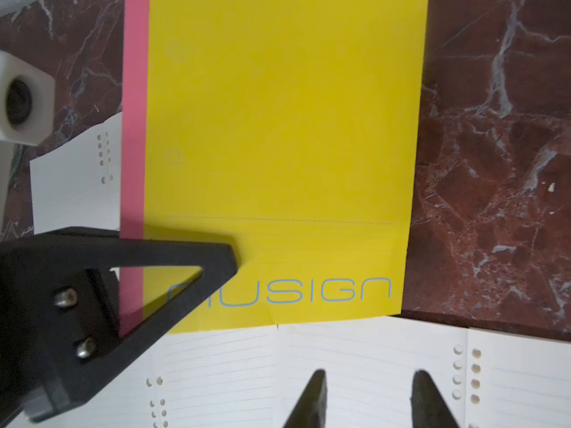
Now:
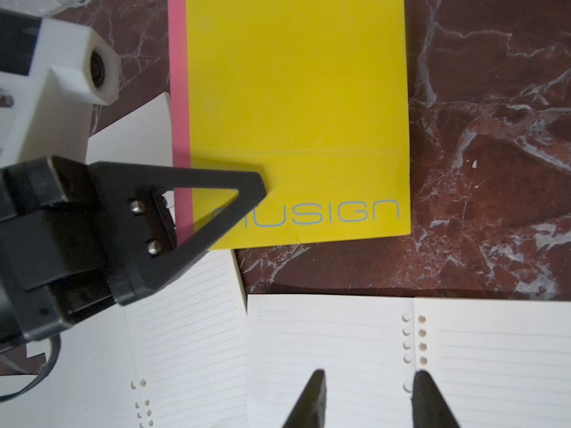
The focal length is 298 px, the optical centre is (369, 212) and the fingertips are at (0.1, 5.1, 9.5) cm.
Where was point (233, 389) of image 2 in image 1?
[257, 400]
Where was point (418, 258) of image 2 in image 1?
[476, 284]
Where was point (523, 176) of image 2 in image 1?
out of view
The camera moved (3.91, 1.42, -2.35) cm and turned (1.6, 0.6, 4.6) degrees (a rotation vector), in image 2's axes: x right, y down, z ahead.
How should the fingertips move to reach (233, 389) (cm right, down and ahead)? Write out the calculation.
Match in image 1: (257, 400)
Lens distortion: small
Without the rotation = (257, 400) rotated by (-1.6, -0.6, -4.6) degrees = (267, 421)
Shift in x = 267 − 233 = 34 px
Pixels from centre = 267 − 369 = -102 px
Depth = (focal length × move right − pixels from centre × move ahead) ÷ shift = (298 × 3.91 − (-102) × (-2.35)) ÷ 34 = (1165.18 − 239.7) ÷ 34 = 925.48 ÷ 34 = 27.2 cm
Right of the camera ≈ -12.4 cm
Down from the camera ≈ 15.1 cm
Offset = (right, down, depth) − fingertips = (-12.4, 15.1, 27.2) − (0.1, 5.1, 9.5) = (-12.5, 10.0, 17.7) cm
Between the fingers? no
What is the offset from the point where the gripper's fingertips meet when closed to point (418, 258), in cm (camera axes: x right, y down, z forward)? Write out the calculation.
Match in image 1: (476, 284)
Lens distortion: small
Without the rotation = (476, 284) rotated by (-1.6, -0.6, -4.6) degrees = (479, 284)
Shift in x = 479 − 418 = 61 px
Pixels from centre = 479 − 369 = 110 px
Depth = (focal length × move right − pixels from centre × move ahead) ÷ shift = (298 × 3.91 − 110 × (-2.35)) ÷ 61 = (1165.18 − (-258.5)) ÷ 61 = 1423.68 ÷ 61 = 23.3 cm
Right of the camera ≈ 3.9 cm
Down from the camera ≈ 3.4 cm
Offset = (right, down, depth) − fingertips = (3.9, 3.4, 23.3) − (0.1, 5.1, 9.5) = (3.8, -1.7, 13.8) cm
Between the fingers? no
